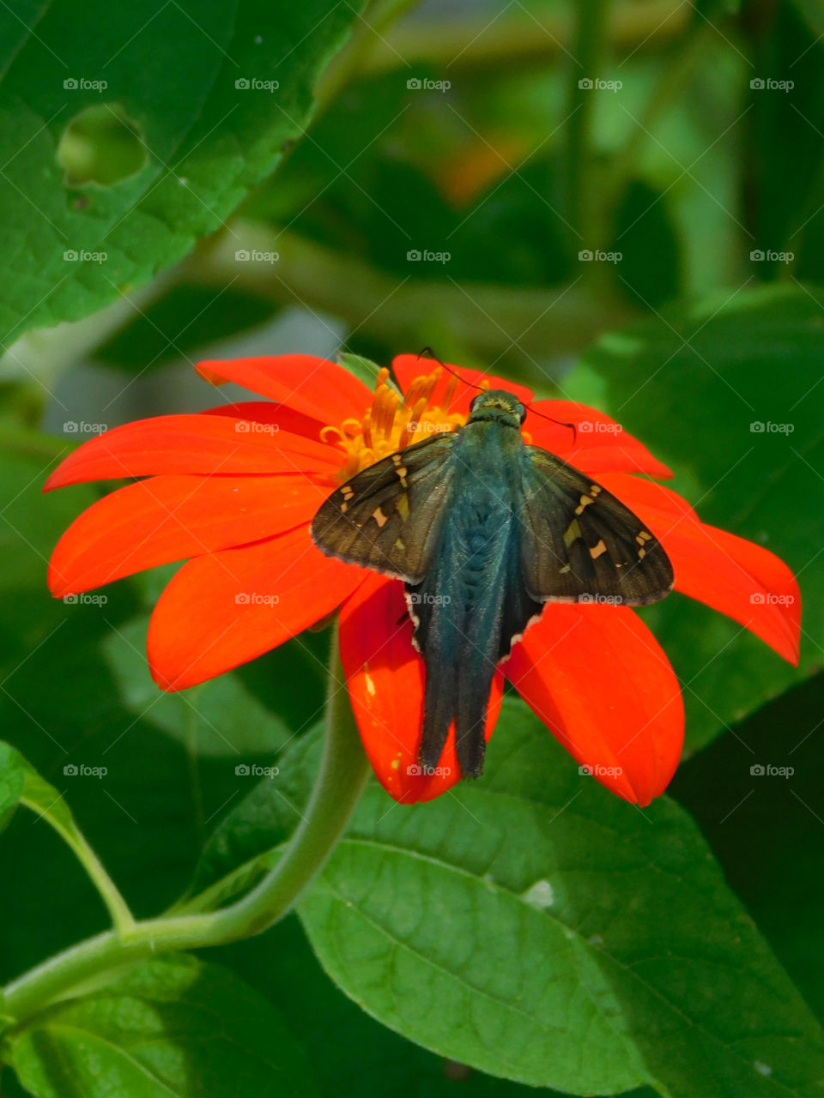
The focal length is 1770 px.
<question>What's the z-distance of the orange flower located at column 293, row 585 from the camera?</question>
<answer>0.169 metres.</answer>
<question>The length of the orange flower located at column 293, row 585 is what?</question>
<answer>0.075 metres.</answer>
<question>If I'm looking through this camera, how far away is the butterfly located at column 486, row 553?</question>
<answer>0.174 metres.</answer>
<question>how far apart the butterfly located at column 486, row 553 and the orange flower located at column 293, row 585</question>
<answer>0.020 metres.</answer>
